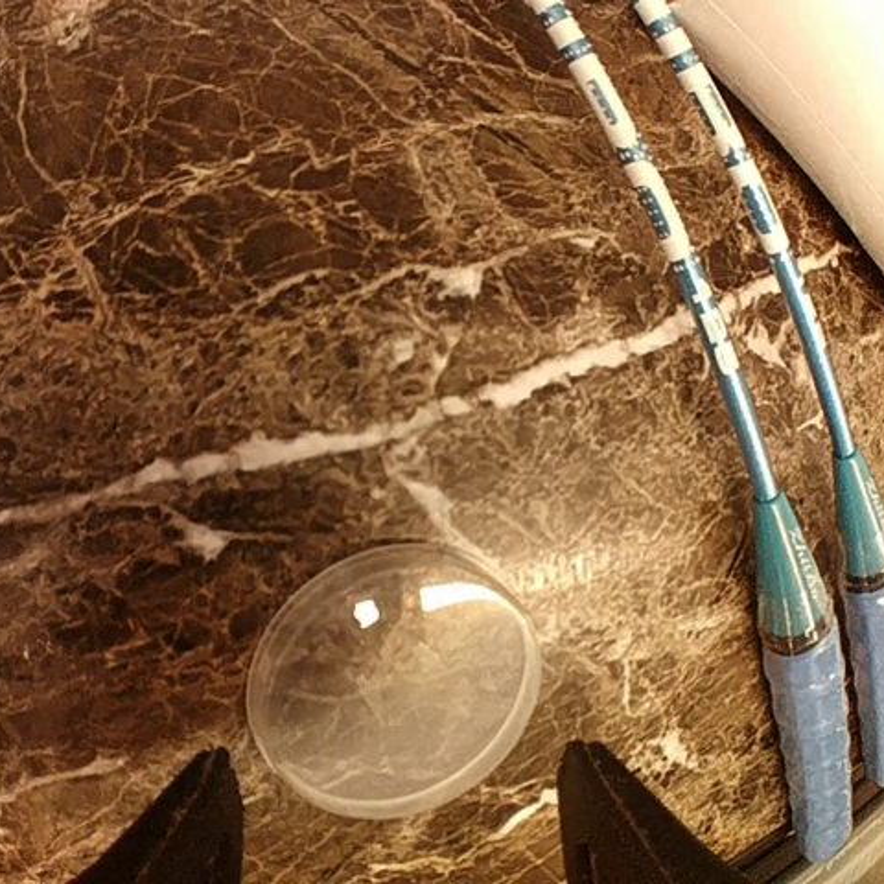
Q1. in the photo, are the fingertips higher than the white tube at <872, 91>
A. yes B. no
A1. B.

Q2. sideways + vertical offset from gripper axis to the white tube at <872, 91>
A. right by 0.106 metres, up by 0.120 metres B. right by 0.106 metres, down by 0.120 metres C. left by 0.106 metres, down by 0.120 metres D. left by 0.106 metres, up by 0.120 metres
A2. A.

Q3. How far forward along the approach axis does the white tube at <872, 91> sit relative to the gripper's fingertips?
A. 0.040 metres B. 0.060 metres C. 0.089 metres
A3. B.

